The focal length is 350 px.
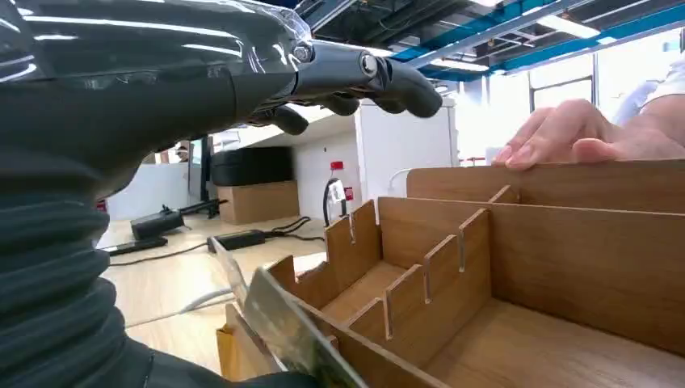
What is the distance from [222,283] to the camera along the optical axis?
47.0 centimetres

